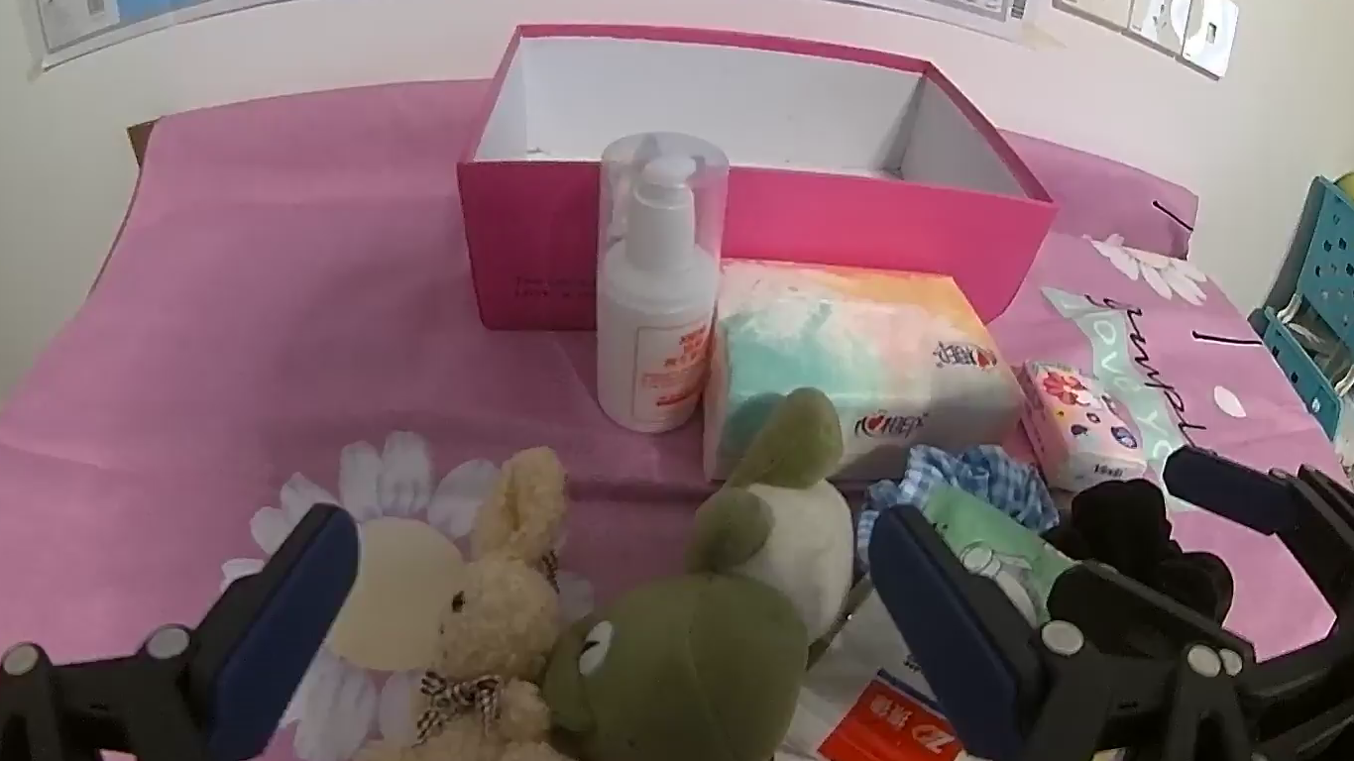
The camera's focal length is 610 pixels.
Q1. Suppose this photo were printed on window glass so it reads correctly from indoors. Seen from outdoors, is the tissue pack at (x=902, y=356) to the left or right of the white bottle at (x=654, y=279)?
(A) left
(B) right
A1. A

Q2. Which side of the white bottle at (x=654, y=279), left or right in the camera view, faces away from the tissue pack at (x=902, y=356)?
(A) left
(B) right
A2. A

